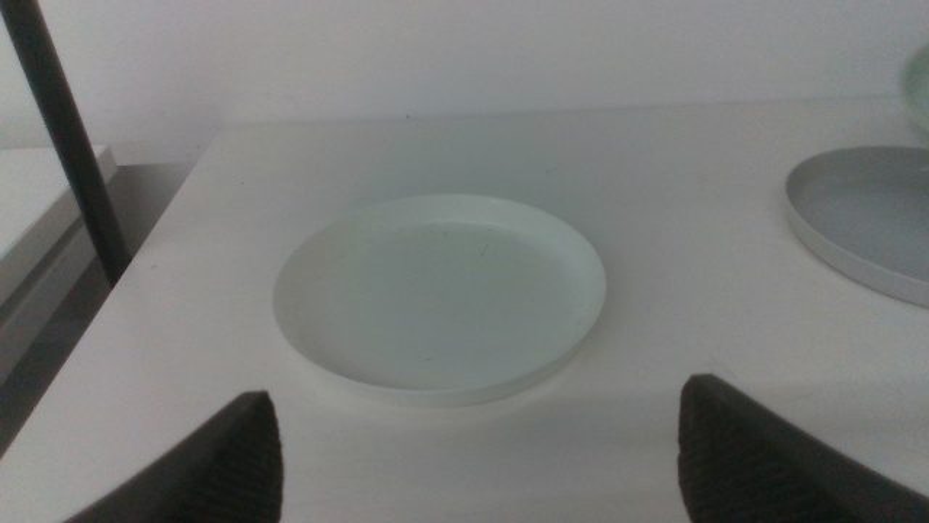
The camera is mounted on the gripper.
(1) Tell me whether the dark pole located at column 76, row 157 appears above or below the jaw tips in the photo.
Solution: above
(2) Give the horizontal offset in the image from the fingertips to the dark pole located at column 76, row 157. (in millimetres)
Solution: left 229 mm
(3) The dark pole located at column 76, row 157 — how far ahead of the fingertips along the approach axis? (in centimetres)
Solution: 28.1 cm
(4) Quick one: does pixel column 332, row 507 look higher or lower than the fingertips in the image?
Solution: lower
